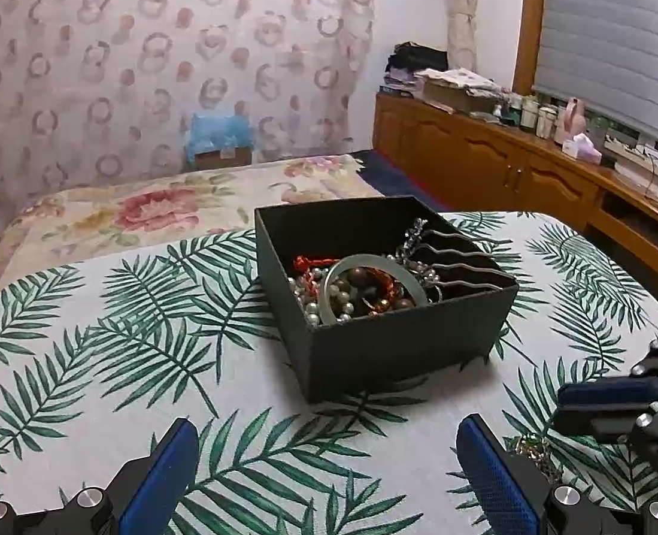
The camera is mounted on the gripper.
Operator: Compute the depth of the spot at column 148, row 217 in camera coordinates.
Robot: 101.0 centimetres
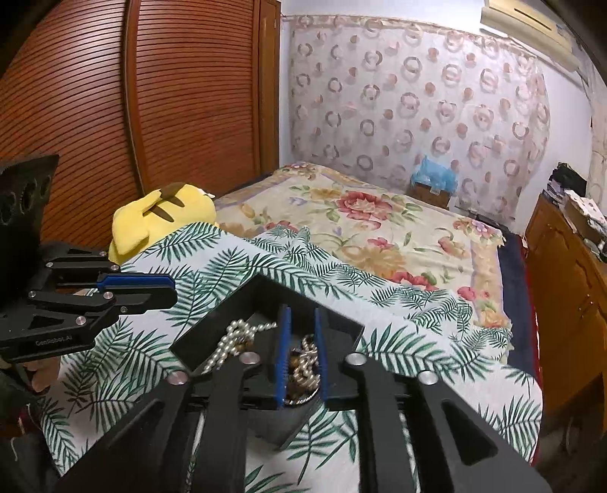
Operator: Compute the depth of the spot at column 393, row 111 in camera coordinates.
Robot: 152.1 centimetres
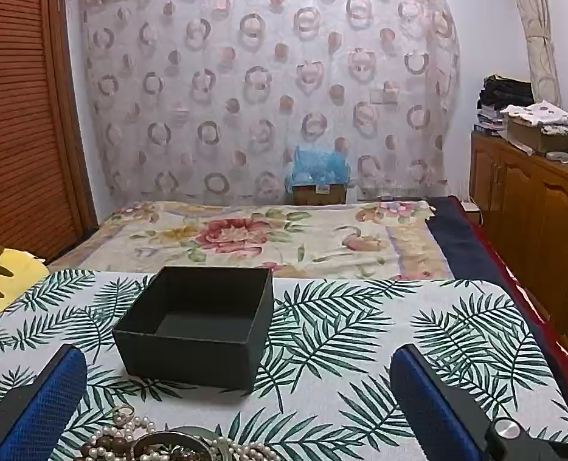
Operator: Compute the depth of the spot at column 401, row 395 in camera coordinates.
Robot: 10.3 centimetres
